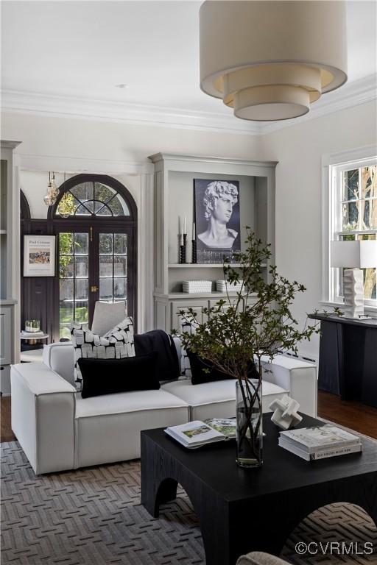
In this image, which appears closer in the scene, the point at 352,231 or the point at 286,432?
the point at 286,432

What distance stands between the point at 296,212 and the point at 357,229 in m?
0.90

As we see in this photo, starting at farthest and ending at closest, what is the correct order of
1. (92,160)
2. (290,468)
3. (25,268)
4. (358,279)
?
(25,268), (92,160), (358,279), (290,468)

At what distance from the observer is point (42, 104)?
19.1 feet

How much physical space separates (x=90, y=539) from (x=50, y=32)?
3.43 metres

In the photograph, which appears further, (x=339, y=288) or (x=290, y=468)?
(x=339, y=288)

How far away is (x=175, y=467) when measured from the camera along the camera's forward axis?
8.46 feet

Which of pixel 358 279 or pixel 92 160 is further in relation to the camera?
pixel 92 160

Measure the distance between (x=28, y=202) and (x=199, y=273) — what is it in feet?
9.67

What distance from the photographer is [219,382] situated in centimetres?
406

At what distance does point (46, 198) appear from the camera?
7160 mm

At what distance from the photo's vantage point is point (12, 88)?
18.4 ft

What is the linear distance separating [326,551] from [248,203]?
4931mm

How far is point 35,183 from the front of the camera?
8273mm

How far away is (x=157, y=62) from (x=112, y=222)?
145 inches

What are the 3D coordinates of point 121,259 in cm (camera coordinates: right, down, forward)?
(-98, -34, 849)

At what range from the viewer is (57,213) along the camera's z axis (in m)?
8.20

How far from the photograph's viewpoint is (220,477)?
92.9 inches

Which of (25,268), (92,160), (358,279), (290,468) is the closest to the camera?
(290,468)

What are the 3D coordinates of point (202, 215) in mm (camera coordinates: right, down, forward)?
(153, -755, 6574)

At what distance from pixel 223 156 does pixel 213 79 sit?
4260 mm

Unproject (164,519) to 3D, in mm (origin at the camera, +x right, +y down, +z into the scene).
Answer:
(-114, 1133, 2797)

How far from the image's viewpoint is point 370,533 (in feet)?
8.71
